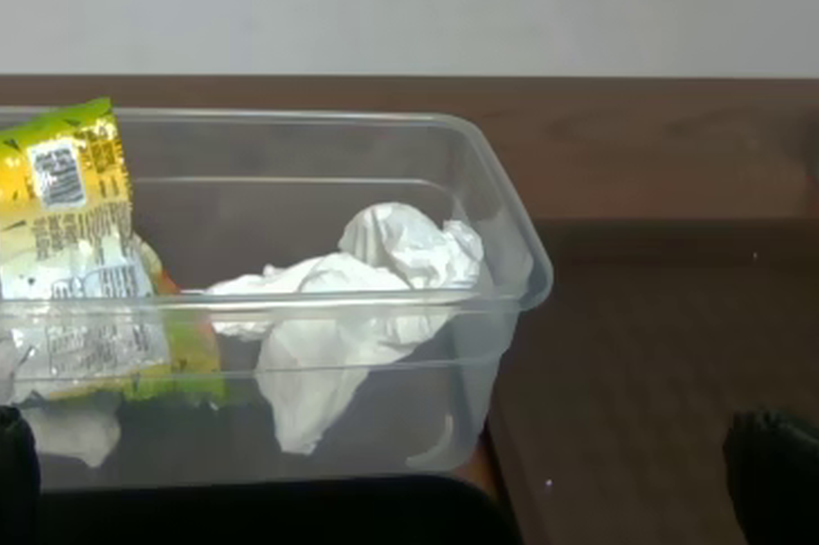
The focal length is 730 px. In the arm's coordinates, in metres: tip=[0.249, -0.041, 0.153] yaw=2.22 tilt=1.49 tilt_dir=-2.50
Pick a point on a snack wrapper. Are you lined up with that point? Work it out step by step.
Snack wrapper: at (64, 239)
Where the gripper would land, going straight down: below the image
Gap right in the image: about -0.110 m
Gap up in the image: about 0.161 m
Image right, in the arm's axes = (cos(yaw), sin(yaw)) = (cos(2.22), sin(2.22)) = (-0.605, 0.797)
Image up, in the arm's axes = (-sin(yaw), cos(yaw)) = (-0.797, -0.605)
Move = gap right * image right + gap up * image up = -0.110 * (-0.605, 0.797) + 0.161 * (-0.797, -0.605) = (-0.062, -0.185) m
Target = tip + move = (0.249, -0.041) + (-0.062, -0.185) = (0.187, -0.226) m
Length of the move = sqrt((-0.062)^2 + (-0.185)^2) = 0.195 m
Lined up (within 0.02 m)? 0.195 >= 0.02, so no
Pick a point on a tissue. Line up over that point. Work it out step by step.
Tissue: at (406, 246)
Where the gripper would land, going straight down: below the image
Gap right in the image: about 0.022 m
Gap up in the image: about 0.191 m
Image right, in the arm's axes = (cos(yaw), sin(yaw)) = (cos(2.22), sin(2.22)) = (-0.605, 0.797)
Image up, in the arm's axes = (-sin(yaw), cos(yaw)) = (-0.797, -0.605)
Move = gap right * image right + gap up * image up = 0.022 * (-0.605, 0.797) + 0.191 * (-0.797, -0.605) = (-0.166, -0.098) m
Target = tip + move = (0.249, -0.041) + (-0.166, -0.098) = (0.083, -0.139) m
Length of the move = sqrt((-0.166)^2 + (-0.098)^2) = 0.193 m
Lined up before moving (within 0.02 m)? 0.193 >= 0.02, so no
